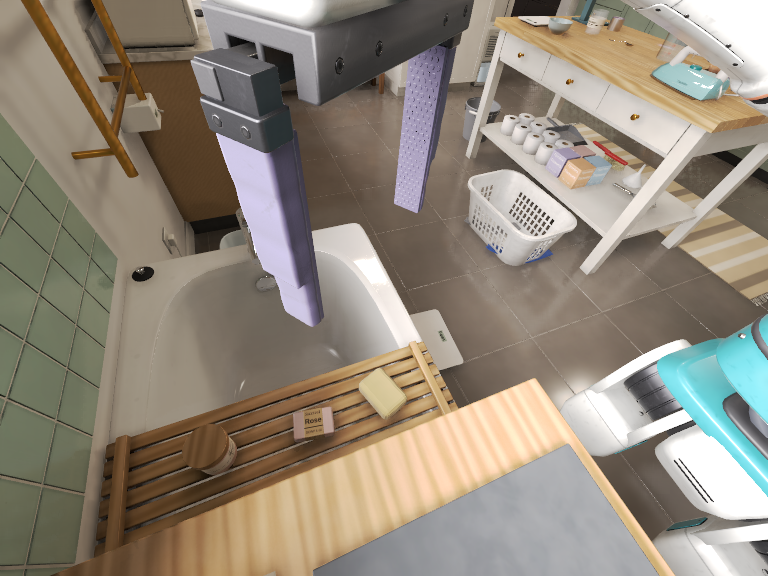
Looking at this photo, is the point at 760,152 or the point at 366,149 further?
the point at 366,149

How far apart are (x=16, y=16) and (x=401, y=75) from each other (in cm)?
286.8

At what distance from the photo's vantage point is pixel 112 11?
1.122m

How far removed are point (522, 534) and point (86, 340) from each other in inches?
33.46

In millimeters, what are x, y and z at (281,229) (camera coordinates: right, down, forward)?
(-43, -24, 135)

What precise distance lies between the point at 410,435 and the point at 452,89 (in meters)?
3.814

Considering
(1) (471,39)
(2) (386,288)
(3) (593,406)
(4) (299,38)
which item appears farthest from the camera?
(1) (471,39)

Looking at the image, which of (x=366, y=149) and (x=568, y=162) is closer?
(x=568, y=162)

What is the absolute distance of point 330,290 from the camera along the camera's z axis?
1.155 metres

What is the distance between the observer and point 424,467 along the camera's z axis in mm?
395

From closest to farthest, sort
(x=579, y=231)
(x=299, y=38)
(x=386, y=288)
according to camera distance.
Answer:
(x=299, y=38)
(x=386, y=288)
(x=579, y=231)

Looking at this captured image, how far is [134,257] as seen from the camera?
3.351 ft

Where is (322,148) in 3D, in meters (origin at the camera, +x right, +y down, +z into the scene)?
(-0.476, -1.079, 2.518)

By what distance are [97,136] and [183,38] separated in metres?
0.560

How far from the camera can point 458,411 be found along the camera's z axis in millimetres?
440

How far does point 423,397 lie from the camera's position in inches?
30.43

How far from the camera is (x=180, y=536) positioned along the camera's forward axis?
0.339m

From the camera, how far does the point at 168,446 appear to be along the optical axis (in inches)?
25.81

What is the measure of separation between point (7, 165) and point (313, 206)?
1519 mm

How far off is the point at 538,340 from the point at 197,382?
1409 millimetres

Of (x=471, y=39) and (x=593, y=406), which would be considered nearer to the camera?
(x=593, y=406)

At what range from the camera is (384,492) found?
1.233ft

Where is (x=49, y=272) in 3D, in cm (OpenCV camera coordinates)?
(-64.0, -3.0, 62.3)
